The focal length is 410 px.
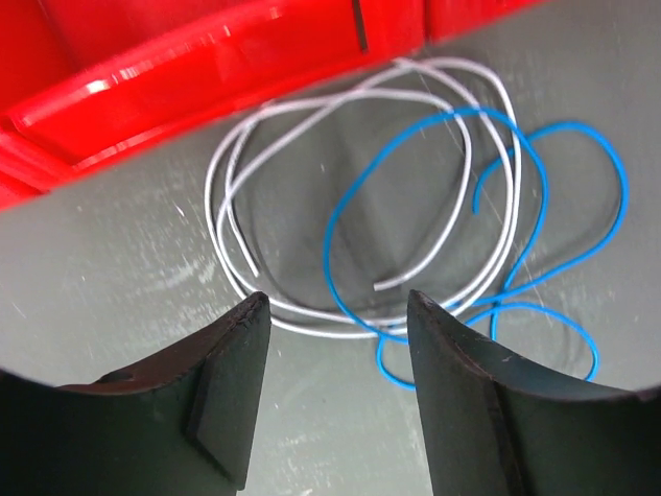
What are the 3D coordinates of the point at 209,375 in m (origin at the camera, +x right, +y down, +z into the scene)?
(-0.024, 0.026, 0.082)

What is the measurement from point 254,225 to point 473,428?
0.353 feet

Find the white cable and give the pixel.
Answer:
(213, 196)

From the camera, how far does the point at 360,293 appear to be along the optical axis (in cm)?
16.3

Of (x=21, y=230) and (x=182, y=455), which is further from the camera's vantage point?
(x=21, y=230)

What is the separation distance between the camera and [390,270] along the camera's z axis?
0.159m

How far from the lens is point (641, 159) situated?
0.140 m

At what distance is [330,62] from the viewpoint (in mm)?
104

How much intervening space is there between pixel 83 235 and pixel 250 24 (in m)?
0.115

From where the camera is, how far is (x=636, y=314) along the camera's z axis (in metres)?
0.159

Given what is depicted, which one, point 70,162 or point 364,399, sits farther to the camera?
point 364,399

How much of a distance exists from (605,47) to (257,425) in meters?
0.200

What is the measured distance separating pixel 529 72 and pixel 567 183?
4.1cm

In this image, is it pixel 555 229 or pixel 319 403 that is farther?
pixel 319 403

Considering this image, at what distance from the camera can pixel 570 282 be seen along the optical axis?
0.513ft

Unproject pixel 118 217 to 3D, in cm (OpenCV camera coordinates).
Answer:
(-8.3, -1.2, 15.9)

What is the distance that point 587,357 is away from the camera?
0.167 meters

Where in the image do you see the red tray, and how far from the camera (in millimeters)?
(151, 81), 100 millimeters

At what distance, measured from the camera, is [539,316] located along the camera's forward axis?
0.162 m

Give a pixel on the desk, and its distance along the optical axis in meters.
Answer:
[99,269], 0.166 meters
